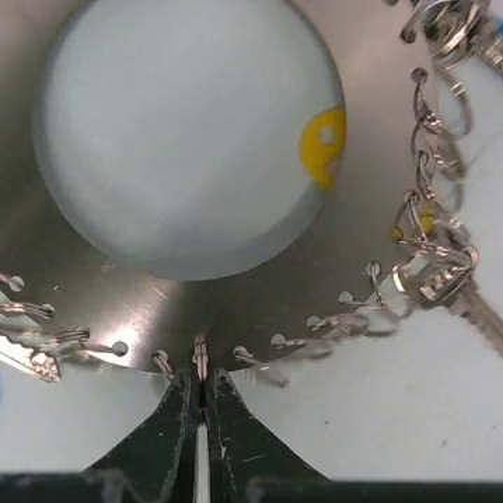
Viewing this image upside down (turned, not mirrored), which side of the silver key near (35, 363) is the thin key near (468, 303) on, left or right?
Left.
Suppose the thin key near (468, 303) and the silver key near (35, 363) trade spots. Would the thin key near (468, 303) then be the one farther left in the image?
Yes.
